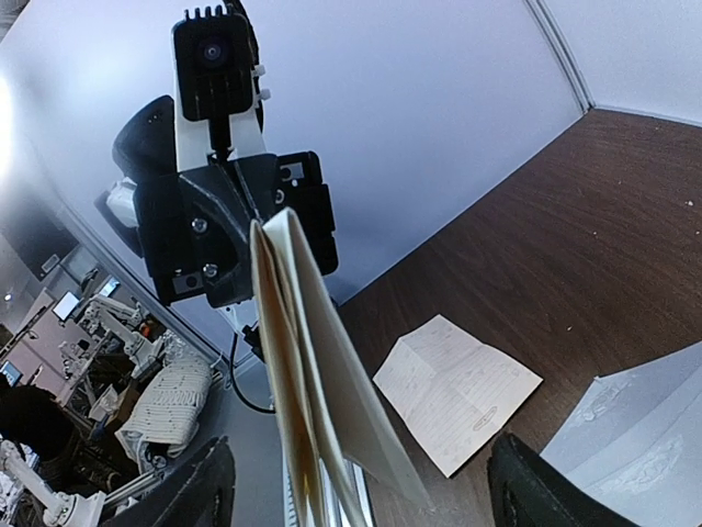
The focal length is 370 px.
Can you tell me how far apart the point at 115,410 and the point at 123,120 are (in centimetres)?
270.4

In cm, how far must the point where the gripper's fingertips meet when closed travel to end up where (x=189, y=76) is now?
16.8

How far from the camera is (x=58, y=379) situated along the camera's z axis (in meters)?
2.877

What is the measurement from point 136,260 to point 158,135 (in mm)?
568

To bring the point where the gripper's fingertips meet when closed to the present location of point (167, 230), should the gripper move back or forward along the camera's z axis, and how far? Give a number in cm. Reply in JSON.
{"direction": "forward", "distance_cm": 7.6}

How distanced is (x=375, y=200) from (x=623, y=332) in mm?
498

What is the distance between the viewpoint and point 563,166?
571mm

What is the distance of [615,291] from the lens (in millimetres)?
346

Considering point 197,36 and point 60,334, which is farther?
point 60,334

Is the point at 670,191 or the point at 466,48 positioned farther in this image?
the point at 466,48

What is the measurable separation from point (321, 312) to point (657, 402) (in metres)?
0.327

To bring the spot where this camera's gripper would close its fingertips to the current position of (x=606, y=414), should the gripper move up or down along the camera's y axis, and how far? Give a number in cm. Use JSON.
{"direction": "down", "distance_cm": 8.0}

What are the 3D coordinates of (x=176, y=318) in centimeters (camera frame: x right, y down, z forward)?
(-39.0, 12.5, 73.6)

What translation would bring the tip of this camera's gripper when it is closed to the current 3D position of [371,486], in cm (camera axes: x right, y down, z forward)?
(1.5, 20.1, 27.8)

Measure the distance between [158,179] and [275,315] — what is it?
11.5cm

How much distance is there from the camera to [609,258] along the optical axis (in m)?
0.380

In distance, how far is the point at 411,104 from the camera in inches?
25.39

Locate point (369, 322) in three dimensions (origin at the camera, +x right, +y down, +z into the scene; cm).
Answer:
(2.2, 10.2, 62.0)

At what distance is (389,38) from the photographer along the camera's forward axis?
591 millimetres

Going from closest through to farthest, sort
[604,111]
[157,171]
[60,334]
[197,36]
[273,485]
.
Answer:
[197,36]
[157,171]
[273,485]
[604,111]
[60,334]

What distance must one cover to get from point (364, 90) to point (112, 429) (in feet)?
9.839

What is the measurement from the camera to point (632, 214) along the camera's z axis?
15.55 inches

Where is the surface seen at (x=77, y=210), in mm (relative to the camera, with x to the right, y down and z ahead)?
(-564, -103, 603)

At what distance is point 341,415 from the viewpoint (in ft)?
0.282

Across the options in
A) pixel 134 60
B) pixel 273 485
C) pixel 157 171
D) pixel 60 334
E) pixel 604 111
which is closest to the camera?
pixel 157 171

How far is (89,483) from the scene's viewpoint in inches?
73.39

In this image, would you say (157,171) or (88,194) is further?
(88,194)
